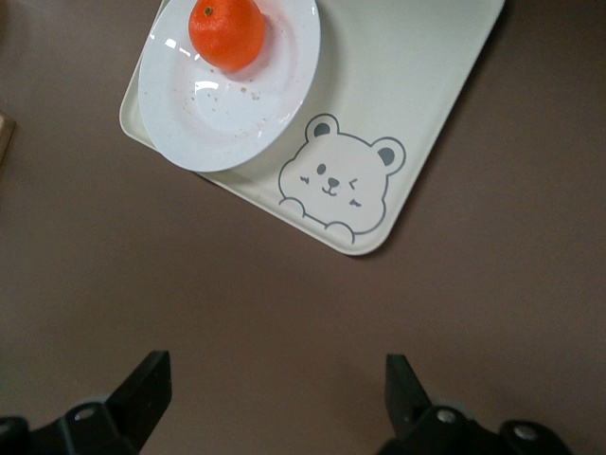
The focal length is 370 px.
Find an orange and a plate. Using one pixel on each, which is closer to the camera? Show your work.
Orange: pixel (225, 27), depth ~ 34.2 cm
Plate: pixel (211, 118), depth ~ 40.9 cm
Comparison: 34.2 < 40.9
Closer to the camera: orange
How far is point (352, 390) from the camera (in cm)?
32.5
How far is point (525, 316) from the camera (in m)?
0.28
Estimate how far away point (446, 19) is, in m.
0.32
